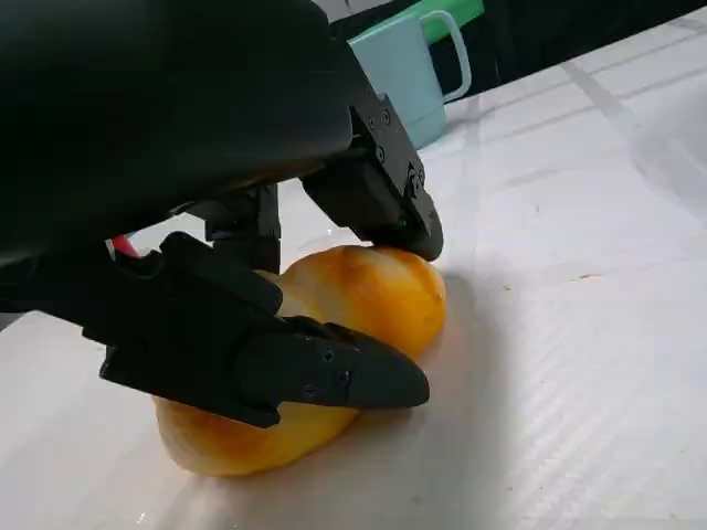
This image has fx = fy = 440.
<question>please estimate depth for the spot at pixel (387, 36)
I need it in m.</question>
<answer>0.323 m or so.</answer>
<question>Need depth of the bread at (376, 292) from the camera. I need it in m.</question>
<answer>It's about 0.132 m away.</answer>
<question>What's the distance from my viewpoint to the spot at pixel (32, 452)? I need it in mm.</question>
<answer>The spot at pixel (32, 452) sits about 210 mm away.</answer>
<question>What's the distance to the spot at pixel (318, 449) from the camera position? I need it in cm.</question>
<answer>It's roughly 13.3 cm from the lens.</answer>
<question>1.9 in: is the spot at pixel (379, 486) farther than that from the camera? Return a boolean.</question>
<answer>True</answer>
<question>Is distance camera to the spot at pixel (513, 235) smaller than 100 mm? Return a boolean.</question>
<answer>False</answer>
